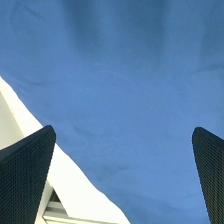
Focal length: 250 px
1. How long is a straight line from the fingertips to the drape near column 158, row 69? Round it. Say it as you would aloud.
six centimetres
